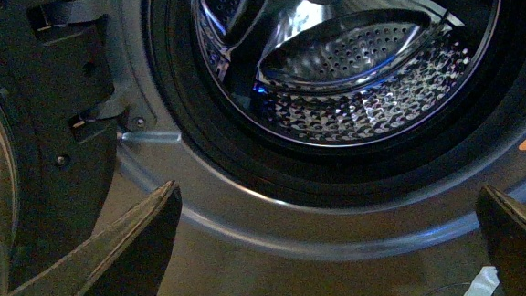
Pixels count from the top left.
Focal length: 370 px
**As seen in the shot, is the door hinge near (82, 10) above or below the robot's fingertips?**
above

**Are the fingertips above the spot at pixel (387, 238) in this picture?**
yes

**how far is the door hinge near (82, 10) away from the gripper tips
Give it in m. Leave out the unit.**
0.250

